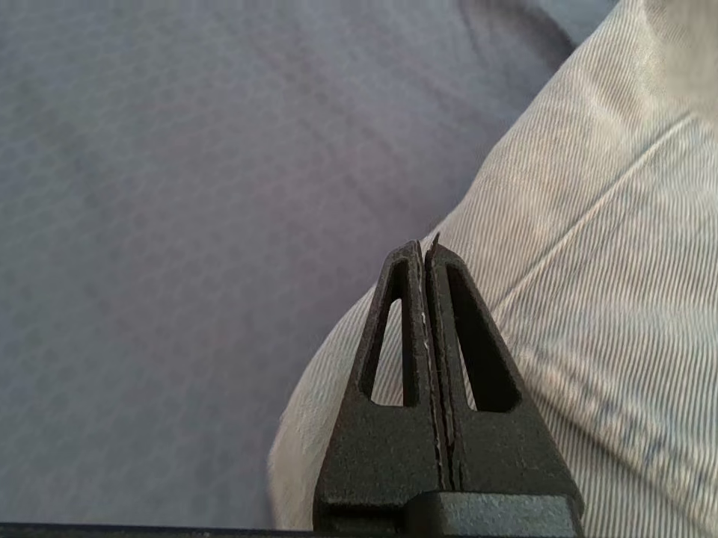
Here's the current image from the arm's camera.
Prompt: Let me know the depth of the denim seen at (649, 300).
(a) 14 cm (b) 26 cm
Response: (a)

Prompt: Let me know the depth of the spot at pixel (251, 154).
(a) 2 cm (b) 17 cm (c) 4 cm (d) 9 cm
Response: (b)

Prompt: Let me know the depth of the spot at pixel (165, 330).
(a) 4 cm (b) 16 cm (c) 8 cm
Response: (b)

